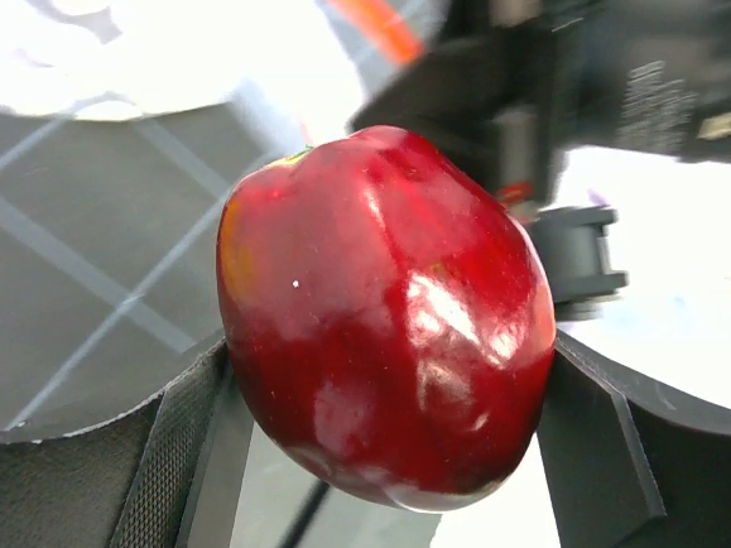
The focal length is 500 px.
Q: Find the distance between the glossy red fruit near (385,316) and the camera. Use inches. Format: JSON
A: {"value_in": 3}
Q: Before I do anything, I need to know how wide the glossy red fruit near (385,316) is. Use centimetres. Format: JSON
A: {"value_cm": 7}
